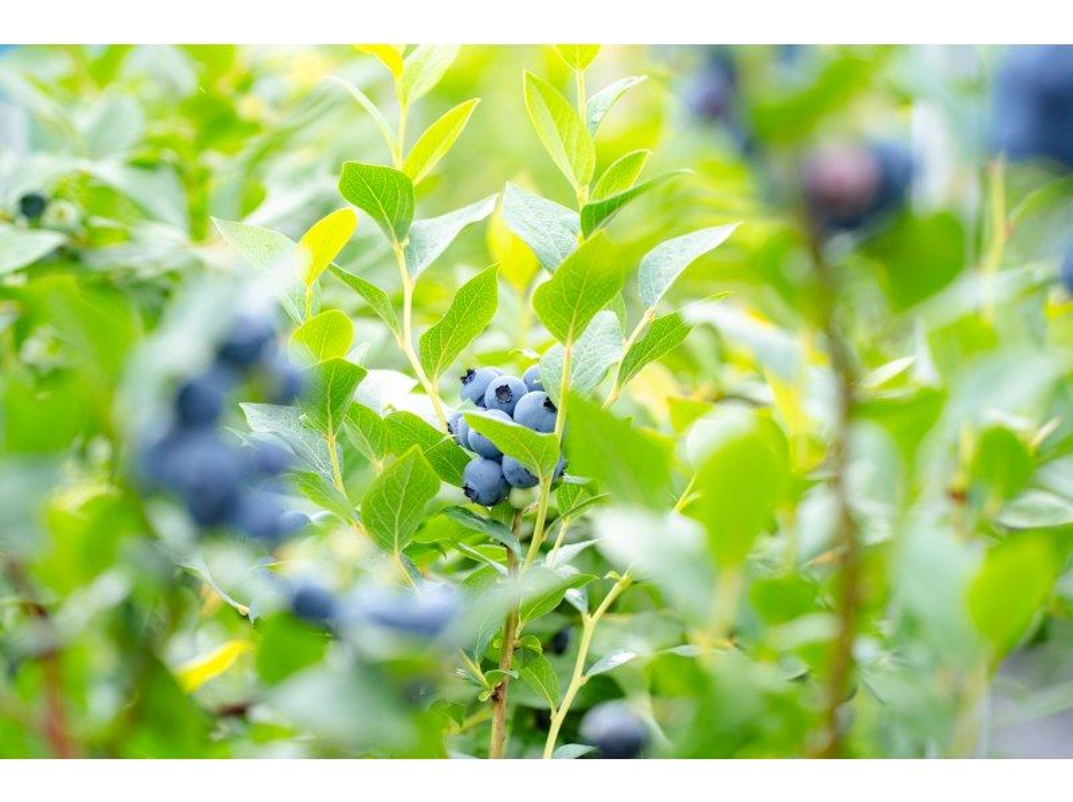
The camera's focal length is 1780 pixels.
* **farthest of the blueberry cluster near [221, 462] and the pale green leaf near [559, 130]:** the pale green leaf
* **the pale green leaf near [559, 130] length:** 4.7 cm
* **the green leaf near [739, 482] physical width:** 2.3 cm
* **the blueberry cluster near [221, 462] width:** 3.4 cm
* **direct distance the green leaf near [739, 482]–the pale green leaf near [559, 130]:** 22.6 cm
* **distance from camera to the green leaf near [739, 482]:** 46.3 cm
